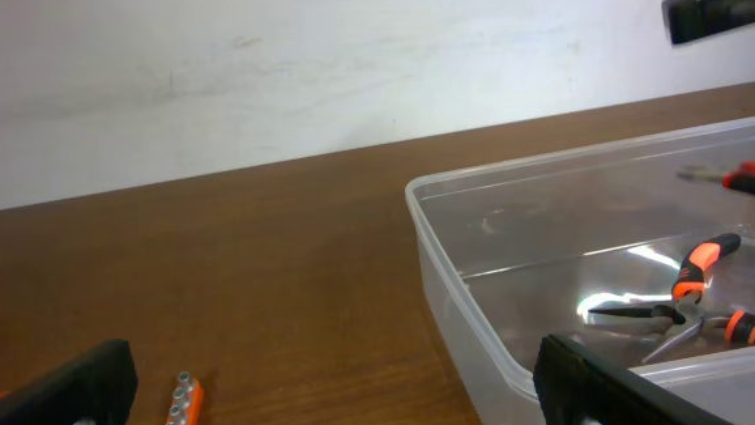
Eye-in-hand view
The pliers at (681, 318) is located thirty centimetres from the end effector's fingertips.
